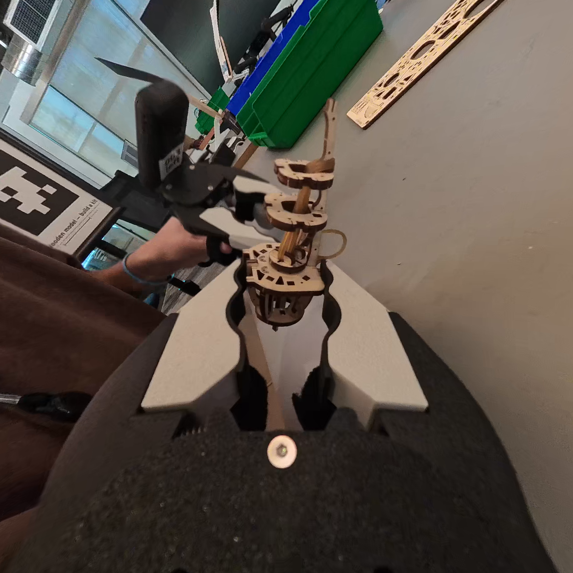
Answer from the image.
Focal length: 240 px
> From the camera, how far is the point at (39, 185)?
~21.6 in.
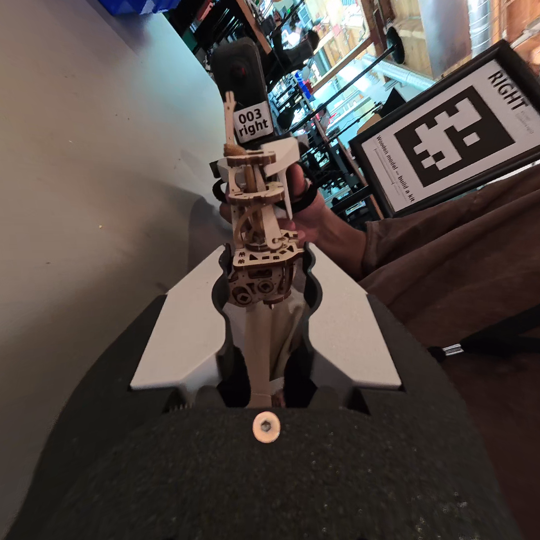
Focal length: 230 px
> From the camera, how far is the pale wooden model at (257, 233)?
~5.0 in.
